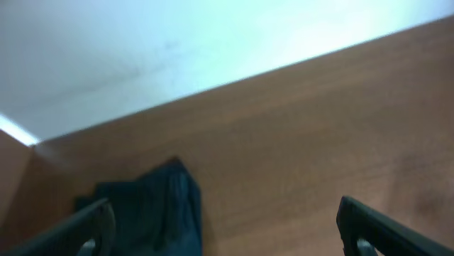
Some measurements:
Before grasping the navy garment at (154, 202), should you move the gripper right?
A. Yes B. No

B. No

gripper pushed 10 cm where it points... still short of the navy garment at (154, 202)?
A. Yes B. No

A. Yes

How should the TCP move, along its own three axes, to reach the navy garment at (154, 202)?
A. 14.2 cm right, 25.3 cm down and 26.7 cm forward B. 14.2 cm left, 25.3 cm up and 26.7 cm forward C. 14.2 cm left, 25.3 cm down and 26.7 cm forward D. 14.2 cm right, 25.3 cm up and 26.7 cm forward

C. 14.2 cm left, 25.3 cm down and 26.7 cm forward

